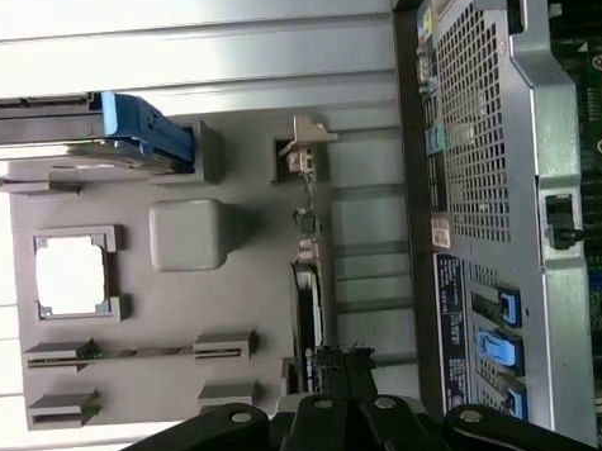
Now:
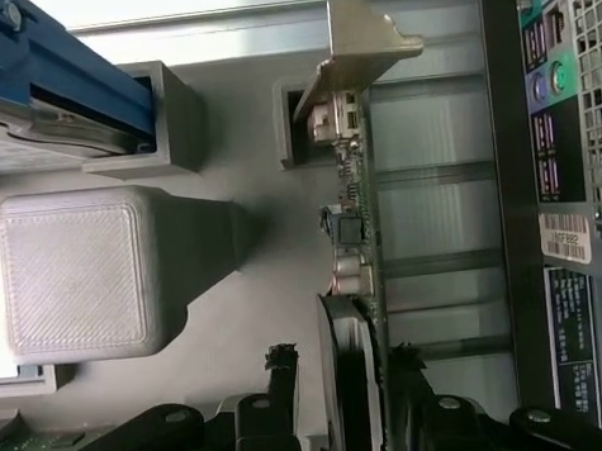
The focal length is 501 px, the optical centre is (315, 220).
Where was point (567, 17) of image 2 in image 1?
[439, 103]
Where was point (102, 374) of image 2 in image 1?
[148, 314]
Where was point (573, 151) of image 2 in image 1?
[443, 182]
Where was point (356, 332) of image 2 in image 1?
[309, 279]
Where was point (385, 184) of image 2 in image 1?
[338, 196]
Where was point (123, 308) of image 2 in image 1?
[204, 247]
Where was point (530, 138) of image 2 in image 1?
[427, 171]
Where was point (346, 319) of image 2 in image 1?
[304, 273]
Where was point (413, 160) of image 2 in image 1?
[355, 181]
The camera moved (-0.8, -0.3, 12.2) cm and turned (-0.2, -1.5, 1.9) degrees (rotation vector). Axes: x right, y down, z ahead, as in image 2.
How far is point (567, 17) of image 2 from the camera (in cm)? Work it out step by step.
Same point in image 1: (439, 103)
Lens distortion: small
Corrected for the turn = (439, 103) rotated by (0.2, 1.5, -1.9) degrees = (449, 96)
Disparity in x = 449 − 567 = -118 px
Pixels from centre = 449 − 315 = 134 px
Depth = (focal length × move right − pixels from centre × move ahead) ÷ disparity = (501 × (-0.8) − 134 × 12.2) ÷ (-118) = (-400.8 − 1634.8) ÷ (-118) = -2035.6 ÷ (-118) = 17.3 cm
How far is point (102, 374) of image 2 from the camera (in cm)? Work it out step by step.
Same point in image 1: (148, 314)
Lens distortion: small
Corrected for the turn = (148, 314) rotated by (0.2, 1.5, -1.9) degrees = (166, 317)
Disparity in x = 166 − 102 = 64 px
Pixels from centre = 166 − 315 = -149 px
Depth = (focal length × move right − pixels from centre × move ahead) ÷ disparity = (501 × (-0.8) − (-149) × 12.2) ÷ 64 = (-400.8 − (-1817.8)) ÷ 64 = 1417 ÷ 64 = 22.1 cm
